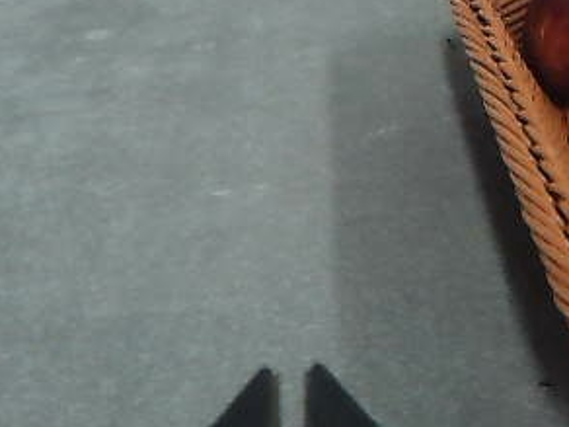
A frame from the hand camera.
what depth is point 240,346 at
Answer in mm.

300 millimetres

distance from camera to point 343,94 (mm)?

438 millimetres

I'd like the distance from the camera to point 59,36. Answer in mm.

553 millimetres

